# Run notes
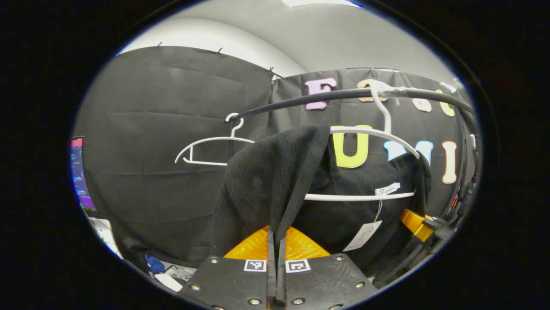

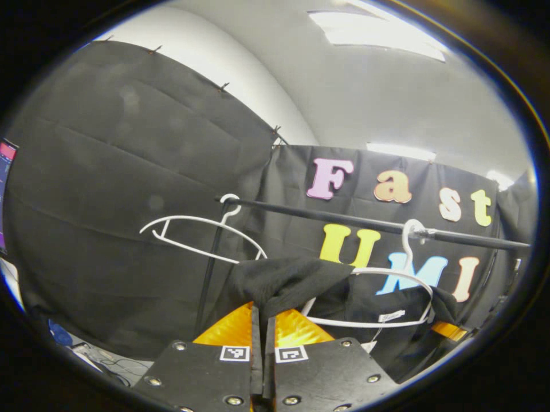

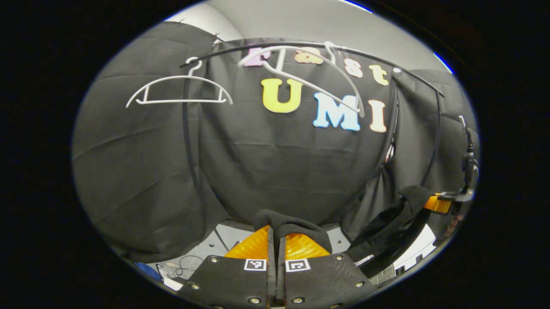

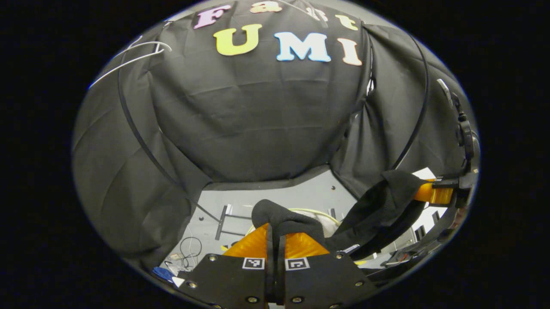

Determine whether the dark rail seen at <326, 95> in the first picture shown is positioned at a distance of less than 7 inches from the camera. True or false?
False
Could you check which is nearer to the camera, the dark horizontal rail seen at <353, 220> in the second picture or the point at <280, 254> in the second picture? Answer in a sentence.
Weighing the dark horizontal rail seen at <353, 220> in the second picture against the point at <280, 254> in the second picture for camera distance, the nearer is the dark horizontal rail seen at <353, 220> in the second picture.
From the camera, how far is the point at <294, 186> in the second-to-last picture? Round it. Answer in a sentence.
The camera is separated from the point at <294, 186> in the second-to-last picture by 41 inches.
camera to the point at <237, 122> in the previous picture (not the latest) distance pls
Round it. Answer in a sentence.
The point at <237, 122> in the previous picture (not the latest) is at a depth of 39 inches.
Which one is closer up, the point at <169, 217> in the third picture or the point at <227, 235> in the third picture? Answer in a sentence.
Of the point at <169, 217> in the third picture and the point at <227, 235> in the third picture, nearest the camera position is the point at <169, 217> in the third picture.
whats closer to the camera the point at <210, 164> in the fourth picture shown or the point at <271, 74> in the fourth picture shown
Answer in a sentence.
Looking at the point at <210, 164> in the fourth picture shown and the point at <271, 74> in the fourth picture shown, what sits nearer the lens is the point at <271, 74> in the fourth picture shown.
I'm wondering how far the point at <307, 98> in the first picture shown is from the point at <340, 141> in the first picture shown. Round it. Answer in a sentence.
The distance of the point at <340, 141> in the first picture shown from the point at <307, 98> in the first picture shown is about 28 inches.
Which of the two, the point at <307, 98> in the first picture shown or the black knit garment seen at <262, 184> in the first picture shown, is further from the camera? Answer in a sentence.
Of the point at <307, 98> in the first picture shown and the black knit garment seen at <262, 184> in the first picture shown, the one farther from the camera is the point at <307, 98> in the first picture shown.
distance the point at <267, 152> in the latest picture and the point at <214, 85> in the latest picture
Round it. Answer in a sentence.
Going straight from the point at <267, 152> in the latest picture to the point at <214, 85> in the latest picture covers 26 inches.
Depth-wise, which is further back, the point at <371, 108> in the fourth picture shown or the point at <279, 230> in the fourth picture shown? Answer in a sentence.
Of the point at <371, 108> in the fourth picture shown and the point at <279, 230> in the fourth picture shown, the more remote from the camera is the point at <371, 108> in the fourth picture shown.
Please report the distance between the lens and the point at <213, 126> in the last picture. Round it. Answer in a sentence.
From the look of it, the point at <213, 126> in the last picture is 33 inches from the camera.
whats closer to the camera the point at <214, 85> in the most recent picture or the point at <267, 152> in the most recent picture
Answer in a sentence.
Between the point at <214, 85> in the most recent picture and the point at <267, 152> in the most recent picture, the one closer to the camera is the point at <214, 85> in the most recent picture.
